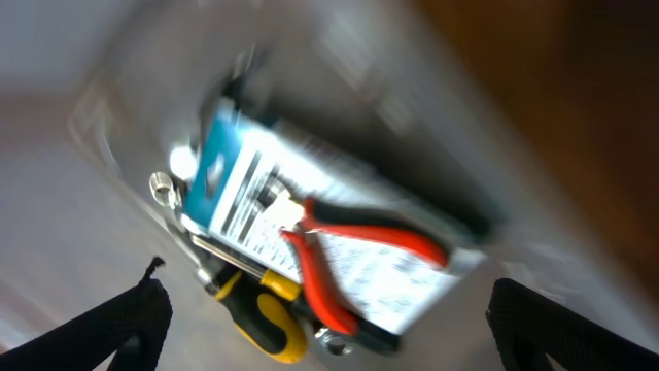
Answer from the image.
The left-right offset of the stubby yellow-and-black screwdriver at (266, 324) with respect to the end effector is 4 cm to the left.
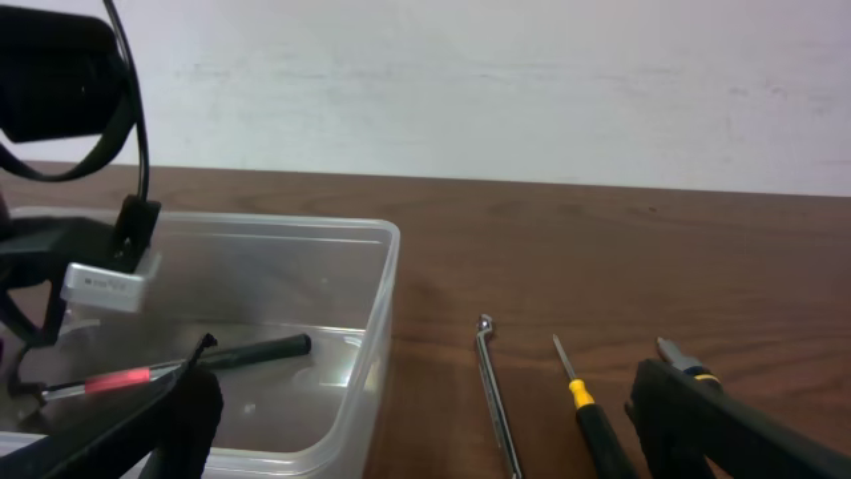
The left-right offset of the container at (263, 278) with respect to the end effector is 13 cm to the left.
